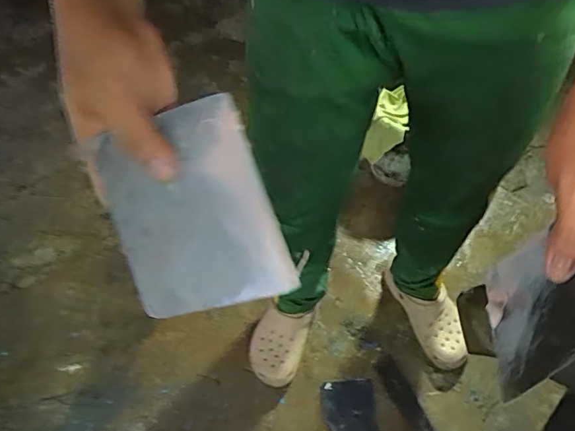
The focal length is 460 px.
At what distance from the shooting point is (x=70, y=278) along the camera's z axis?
4.176 feet

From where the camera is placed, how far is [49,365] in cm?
111.3

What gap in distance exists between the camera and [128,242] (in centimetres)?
27.7

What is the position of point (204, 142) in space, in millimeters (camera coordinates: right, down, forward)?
(-56, -49, 316)

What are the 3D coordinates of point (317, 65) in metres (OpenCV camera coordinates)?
(0.034, -0.170, 0.515)

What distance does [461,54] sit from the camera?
1.592 feet

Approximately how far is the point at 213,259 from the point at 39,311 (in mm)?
1135

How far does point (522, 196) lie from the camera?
126.7 centimetres

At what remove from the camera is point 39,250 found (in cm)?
131.6

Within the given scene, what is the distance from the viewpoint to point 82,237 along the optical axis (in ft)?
4.146

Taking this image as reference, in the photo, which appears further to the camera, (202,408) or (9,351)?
(9,351)

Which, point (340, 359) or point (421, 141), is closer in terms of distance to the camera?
point (421, 141)

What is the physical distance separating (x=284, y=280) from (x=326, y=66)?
0.970 feet

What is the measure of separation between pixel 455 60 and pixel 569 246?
0.971 feet

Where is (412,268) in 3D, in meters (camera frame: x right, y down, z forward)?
(0.286, 0.122, 1.034)

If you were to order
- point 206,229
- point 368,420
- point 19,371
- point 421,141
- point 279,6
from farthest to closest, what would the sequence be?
point 19,371
point 368,420
point 421,141
point 279,6
point 206,229

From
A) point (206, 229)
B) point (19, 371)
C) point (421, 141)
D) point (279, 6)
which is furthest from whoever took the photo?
point (19, 371)

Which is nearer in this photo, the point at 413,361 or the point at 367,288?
the point at 413,361

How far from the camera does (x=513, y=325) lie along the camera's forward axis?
29.0 cm

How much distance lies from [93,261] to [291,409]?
2.177 feet

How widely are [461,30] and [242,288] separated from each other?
13.89 inches

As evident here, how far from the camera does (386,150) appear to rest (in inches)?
46.01

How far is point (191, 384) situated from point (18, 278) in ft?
1.869
